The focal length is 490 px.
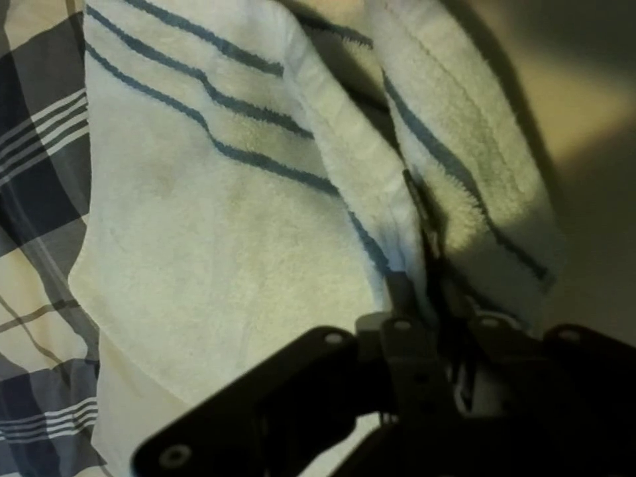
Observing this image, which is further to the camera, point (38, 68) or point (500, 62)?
point (38, 68)

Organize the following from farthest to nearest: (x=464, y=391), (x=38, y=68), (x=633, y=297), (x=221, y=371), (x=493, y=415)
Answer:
(x=38, y=68) → (x=221, y=371) → (x=633, y=297) → (x=464, y=391) → (x=493, y=415)

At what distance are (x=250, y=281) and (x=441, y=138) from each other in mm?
174

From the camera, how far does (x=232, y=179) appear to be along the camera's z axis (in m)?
0.283

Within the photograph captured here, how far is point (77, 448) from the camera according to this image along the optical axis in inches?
26.15

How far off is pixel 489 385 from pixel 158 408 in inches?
15.80

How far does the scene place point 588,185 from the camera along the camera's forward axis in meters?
0.227

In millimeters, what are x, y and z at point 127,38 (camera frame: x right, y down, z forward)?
(-121, -128, 316)

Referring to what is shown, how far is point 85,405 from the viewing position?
63.1 cm

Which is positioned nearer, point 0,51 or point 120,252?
point 120,252

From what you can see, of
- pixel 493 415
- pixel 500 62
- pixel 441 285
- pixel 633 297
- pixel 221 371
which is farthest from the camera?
pixel 221 371

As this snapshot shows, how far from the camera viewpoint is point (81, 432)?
2.138 feet

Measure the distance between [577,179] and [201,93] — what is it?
0.680 ft

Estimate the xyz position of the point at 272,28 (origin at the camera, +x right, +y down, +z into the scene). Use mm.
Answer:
(-22, -102, 238)

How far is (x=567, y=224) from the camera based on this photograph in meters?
0.238

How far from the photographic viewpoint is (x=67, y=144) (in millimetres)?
442

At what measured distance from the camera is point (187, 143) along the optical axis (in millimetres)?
304

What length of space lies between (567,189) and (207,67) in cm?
20.2

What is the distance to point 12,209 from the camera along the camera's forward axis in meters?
0.515

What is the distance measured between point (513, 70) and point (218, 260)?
0.665 ft

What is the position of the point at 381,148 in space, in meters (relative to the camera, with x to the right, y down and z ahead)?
(0.024, -0.034, 0.180)

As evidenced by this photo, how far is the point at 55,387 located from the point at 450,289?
660 mm

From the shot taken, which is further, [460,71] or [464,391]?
[460,71]
